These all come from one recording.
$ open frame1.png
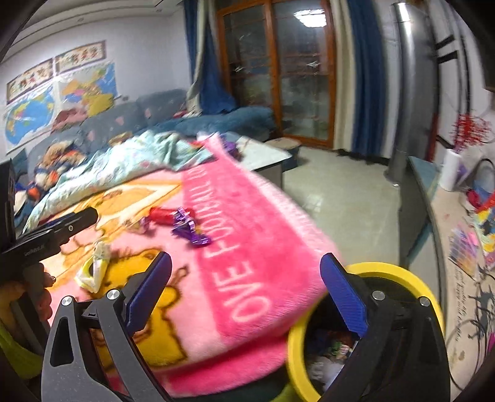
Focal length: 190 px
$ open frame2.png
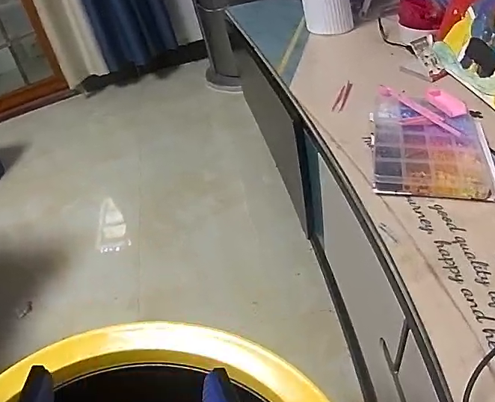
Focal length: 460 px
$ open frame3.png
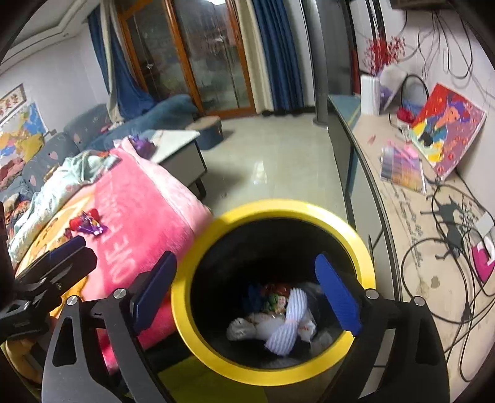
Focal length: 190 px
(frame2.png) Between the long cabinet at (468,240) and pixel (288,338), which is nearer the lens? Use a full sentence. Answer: Comparing pixel (288,338) with the long cabinet at (468,240), the nearer to the camera is the long cabinet at (468,240).
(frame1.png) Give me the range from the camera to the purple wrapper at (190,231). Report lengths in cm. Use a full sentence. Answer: The range from the camera to the purple wrapper at (190,231) is 28.9 cm.
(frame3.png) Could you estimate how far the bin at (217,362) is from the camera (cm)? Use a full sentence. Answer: The z-distance from the camera to the bin at (217,362) is 15.4 cm.
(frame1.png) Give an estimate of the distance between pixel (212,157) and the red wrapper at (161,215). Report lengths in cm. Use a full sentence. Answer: Pixel (212,157) and the red wrapper at (161,215) sit about 30.6 cm from each other.
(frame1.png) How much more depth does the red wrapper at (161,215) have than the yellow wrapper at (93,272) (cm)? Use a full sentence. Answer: The offset in depth of the red wrapper at (161,215) relative to the yellow wrapper at (93,272) is 11.4 cm.
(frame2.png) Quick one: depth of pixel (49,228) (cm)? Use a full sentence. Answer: In camera coordinates, pixel (49,228) has a depth of 128.5 cm.
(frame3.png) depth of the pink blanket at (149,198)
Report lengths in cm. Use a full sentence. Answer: The depth of the pink blanket at (149,198) is 32.2 cm.
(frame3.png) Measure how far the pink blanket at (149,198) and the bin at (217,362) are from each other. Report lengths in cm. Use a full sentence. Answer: Measured in 3D, the distance from the pink blanket at (149,198) to the bin at (217,362) is 29.2 cm.
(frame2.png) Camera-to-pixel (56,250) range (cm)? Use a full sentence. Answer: The range from the camera to pixel (56,250) is 119.8 cm.
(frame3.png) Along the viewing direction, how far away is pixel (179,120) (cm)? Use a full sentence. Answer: The range from the camera to pixel (179,120) is 194.5 cm.
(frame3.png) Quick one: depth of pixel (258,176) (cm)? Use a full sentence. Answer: From the lens, pixel (258,176) is about 125.9 cm away.
